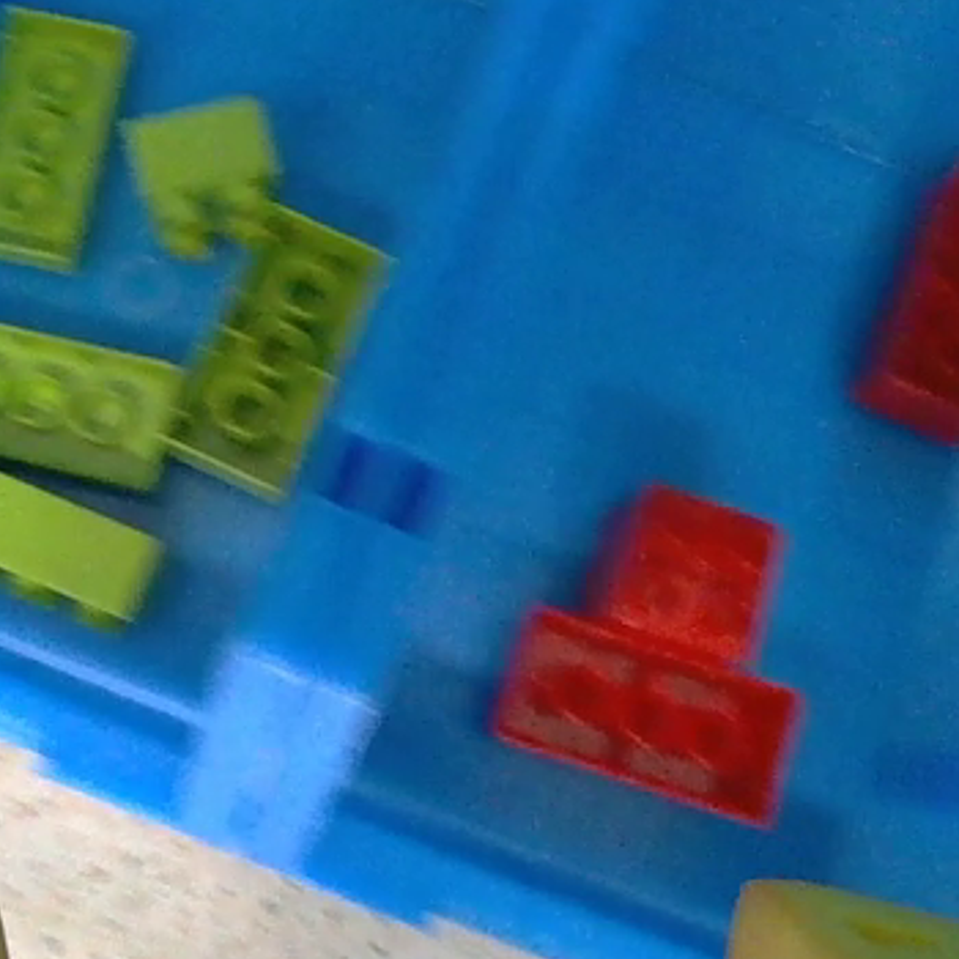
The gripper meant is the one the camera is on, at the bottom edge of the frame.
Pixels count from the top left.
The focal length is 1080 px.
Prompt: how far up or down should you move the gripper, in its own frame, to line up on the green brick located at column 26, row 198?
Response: up: 3.1cm

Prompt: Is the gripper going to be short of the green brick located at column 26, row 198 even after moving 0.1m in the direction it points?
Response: yes

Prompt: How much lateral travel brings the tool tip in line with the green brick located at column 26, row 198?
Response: left: 8.3cm

